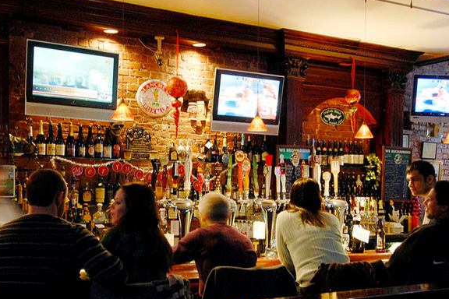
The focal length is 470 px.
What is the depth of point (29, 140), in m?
4.836
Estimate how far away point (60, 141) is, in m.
5.023
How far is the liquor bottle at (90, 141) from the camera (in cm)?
527.3
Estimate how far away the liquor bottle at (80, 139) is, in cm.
525.4
